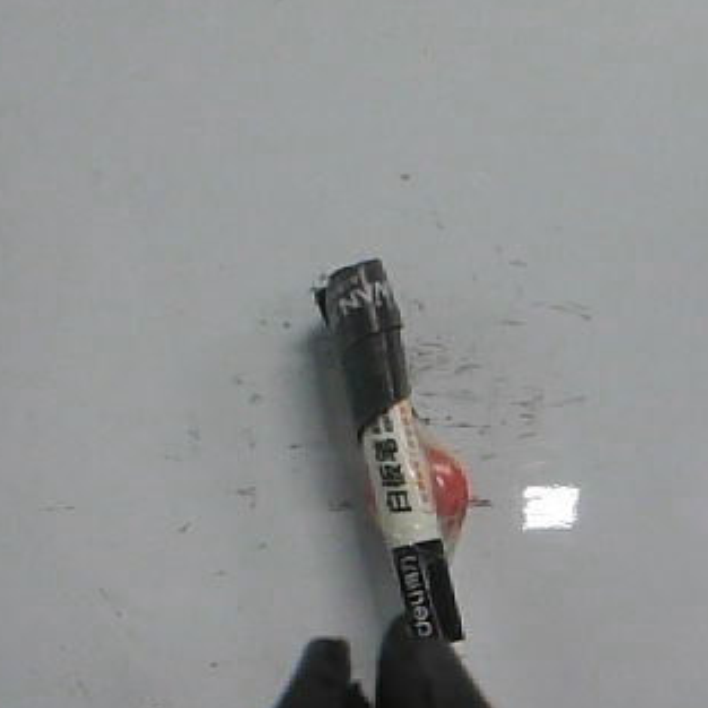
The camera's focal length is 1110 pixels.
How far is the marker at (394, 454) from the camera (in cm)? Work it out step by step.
True span ≈ 1.8 cm
Edges: (365, 462), (429, 445)
Span in pixels = √((429 - 365)² + (462 - 445)²) = 66 px
Distance from the camera = focal length × true span / span in pixels = 1110 × 1.8 / 66 = 30.3 cm
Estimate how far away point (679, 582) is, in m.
0.314
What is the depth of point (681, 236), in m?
0.321
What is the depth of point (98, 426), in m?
0.324
